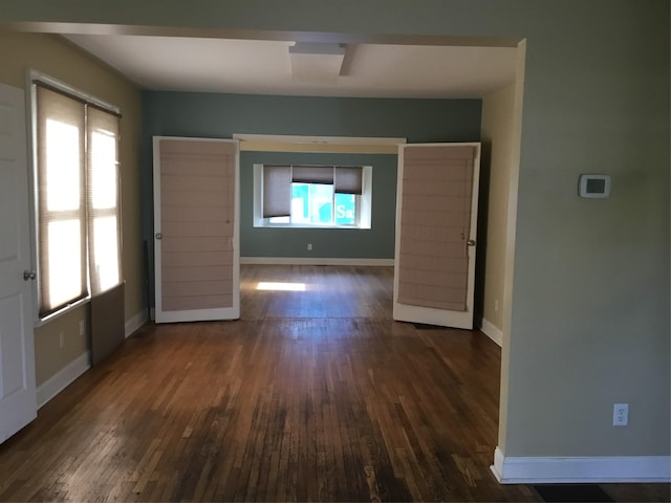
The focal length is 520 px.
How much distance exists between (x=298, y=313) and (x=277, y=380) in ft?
7.64

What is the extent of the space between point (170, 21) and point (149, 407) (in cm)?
243

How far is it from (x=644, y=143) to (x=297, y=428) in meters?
2.46

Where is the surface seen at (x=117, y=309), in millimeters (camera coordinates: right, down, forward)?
(-1995, 533, 4773)

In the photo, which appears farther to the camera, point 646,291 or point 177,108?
point 177,108

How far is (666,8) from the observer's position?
2432 mm

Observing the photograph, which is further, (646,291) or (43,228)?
(43,228)

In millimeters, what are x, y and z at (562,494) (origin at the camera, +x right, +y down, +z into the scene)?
(1109, 1186, 2545)

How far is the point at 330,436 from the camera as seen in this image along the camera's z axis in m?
3.11

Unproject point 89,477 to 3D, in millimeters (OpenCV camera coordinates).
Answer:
(-1231, 1131, 2607)

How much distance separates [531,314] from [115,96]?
13.5 ft

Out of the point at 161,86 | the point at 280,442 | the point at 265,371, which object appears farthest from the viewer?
the point at 161,86

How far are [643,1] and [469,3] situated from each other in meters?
0.83

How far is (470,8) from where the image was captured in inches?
93.1

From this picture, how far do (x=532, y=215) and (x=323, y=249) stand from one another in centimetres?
811

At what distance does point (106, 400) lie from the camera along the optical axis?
3584 mm

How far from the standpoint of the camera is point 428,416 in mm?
3422

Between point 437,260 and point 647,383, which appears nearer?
point 647,383

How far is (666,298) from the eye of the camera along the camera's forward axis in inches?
102

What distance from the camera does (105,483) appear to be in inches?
101

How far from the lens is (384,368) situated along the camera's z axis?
14.3 ft

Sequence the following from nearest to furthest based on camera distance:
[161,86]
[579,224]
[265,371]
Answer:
[579,224] → [265,371] → [161,86]

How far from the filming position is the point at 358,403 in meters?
3.60
